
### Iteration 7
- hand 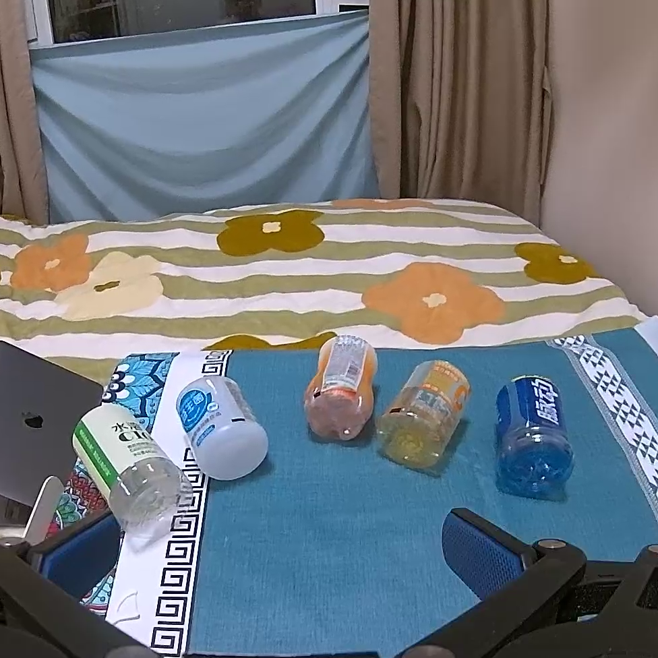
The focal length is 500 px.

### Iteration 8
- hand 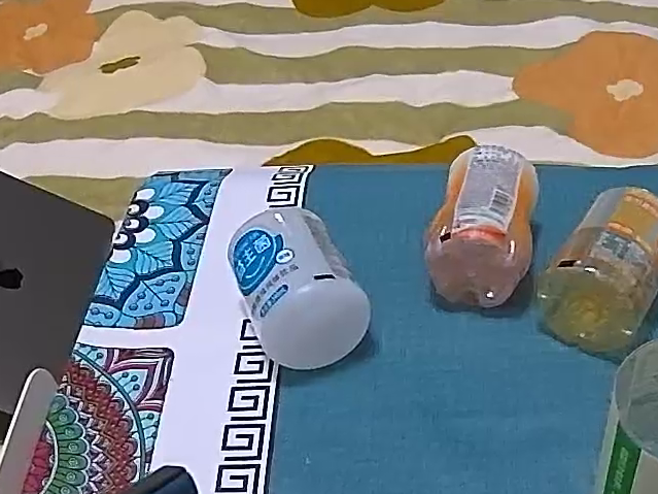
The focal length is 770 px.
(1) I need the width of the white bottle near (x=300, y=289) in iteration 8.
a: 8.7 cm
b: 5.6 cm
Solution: b
